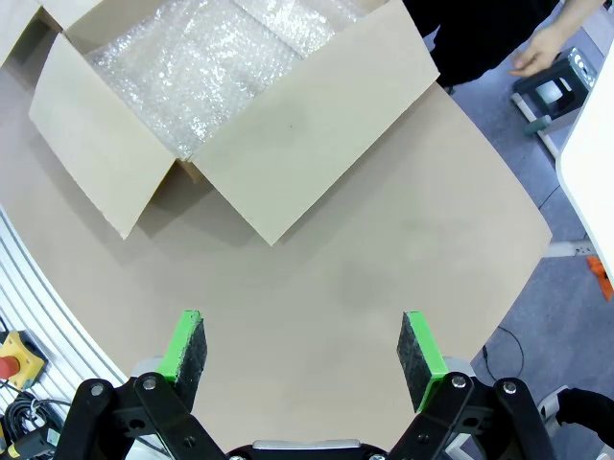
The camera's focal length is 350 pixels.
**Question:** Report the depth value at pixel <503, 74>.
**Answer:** Its depth is about 153.5 cm.

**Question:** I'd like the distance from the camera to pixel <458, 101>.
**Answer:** 145.0 cm from the camera.

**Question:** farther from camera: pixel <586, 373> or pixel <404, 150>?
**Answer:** Pixel <586, 373>.

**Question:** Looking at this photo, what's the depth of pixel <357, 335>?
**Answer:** Depth: 42.1 cm.

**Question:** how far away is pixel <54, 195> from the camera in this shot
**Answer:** Estimated at 37.1 cm.

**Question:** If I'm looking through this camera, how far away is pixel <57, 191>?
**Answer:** That's 37.2 cm.

